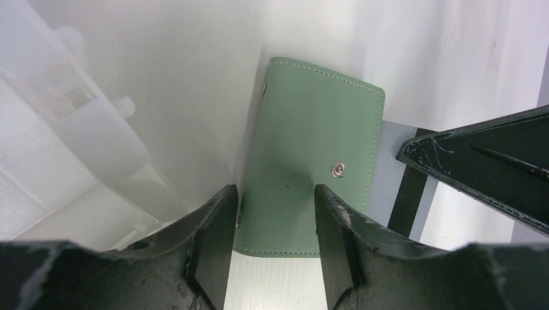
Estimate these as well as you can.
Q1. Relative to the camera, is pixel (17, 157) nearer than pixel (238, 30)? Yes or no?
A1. yes

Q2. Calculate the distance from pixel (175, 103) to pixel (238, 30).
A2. approx. 0.049 metres

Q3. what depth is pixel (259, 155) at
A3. approx. 0.144 metres

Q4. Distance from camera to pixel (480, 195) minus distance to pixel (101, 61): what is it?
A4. approx. 0.028 metres

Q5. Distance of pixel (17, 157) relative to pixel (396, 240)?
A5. approx. 0.131 metres

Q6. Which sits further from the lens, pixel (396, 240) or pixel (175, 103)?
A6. pixel (175, 103)

